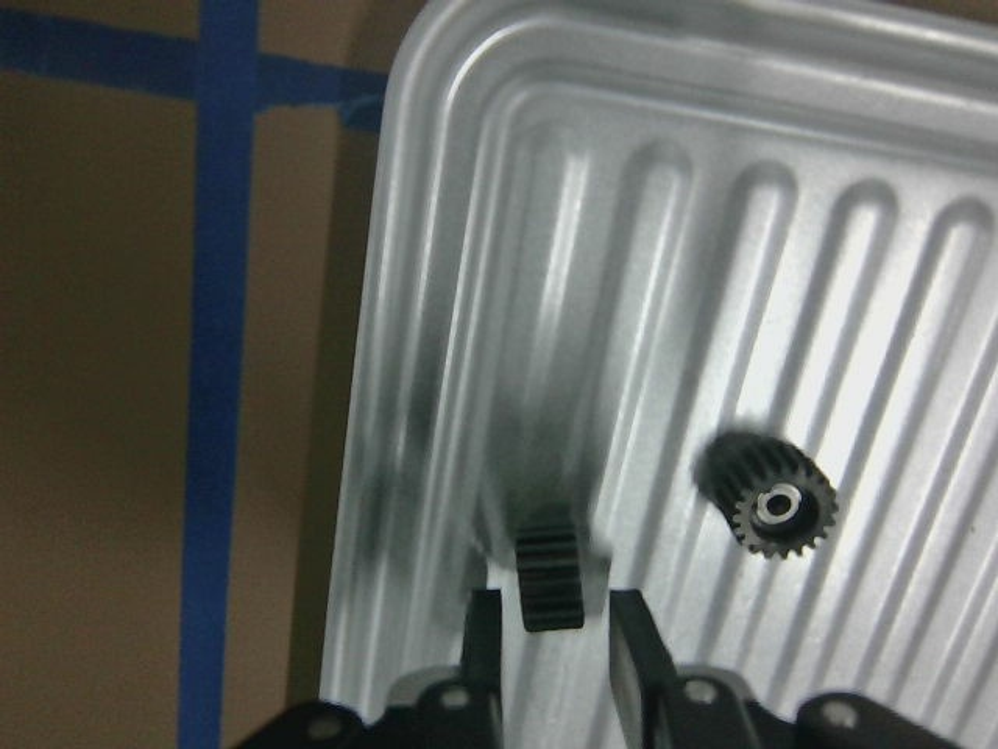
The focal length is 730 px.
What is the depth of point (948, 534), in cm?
16.0
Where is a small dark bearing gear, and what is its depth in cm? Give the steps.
Location: (774, 498)
Opposite edges: (722, 434), (812, 547)
Apparent size = √((812 − 722)² + (547 − 434)²) = 144 px
Real size ≈ 2.8 cm
Distance = focal length × real size ÷ apparent size = 730 × 2.8 ÷ 144 = 14.2 cm
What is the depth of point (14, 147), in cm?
12.8
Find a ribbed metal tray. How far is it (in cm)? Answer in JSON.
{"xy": [666, 222], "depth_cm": 13.6}
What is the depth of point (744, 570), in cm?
16.0
